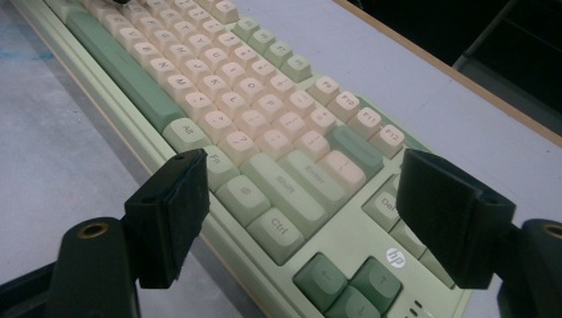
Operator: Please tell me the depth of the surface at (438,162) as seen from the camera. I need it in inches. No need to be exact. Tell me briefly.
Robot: The distance from the camera to the surface at (438,162) is 3 inches.
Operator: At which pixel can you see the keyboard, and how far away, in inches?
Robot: (218,85), 7 inches
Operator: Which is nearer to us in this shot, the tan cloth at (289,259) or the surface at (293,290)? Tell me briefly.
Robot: This image doesn't seem to have a tan cloth in it.
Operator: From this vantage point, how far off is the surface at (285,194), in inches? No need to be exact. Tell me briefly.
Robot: Looking through the camera, the surface at (285,194) is about 6 inches away.
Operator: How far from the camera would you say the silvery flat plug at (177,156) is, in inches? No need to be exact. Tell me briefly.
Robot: I'd need a view that shows the silvery flat plug, and this one doesn't.
